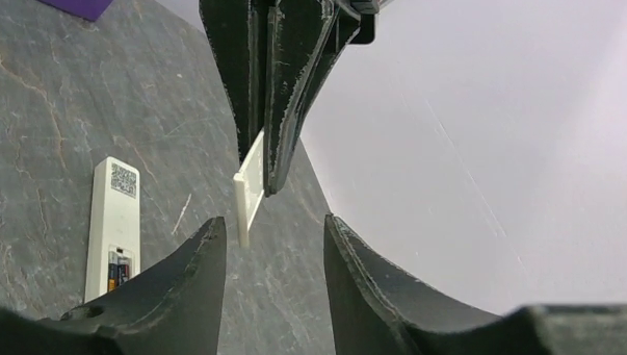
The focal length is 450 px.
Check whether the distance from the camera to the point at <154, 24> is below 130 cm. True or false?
True
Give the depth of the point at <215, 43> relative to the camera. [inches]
7
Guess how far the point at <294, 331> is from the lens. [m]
0.52
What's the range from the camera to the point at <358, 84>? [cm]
88
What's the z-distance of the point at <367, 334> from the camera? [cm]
7
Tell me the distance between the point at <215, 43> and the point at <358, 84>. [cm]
73
